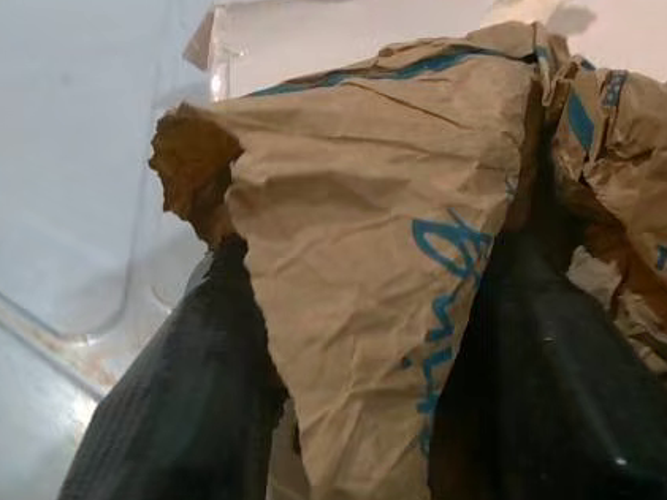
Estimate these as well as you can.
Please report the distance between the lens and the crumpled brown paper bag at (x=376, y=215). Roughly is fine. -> about 73 millimeters
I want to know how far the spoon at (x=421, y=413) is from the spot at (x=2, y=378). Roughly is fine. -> no spoon in this image
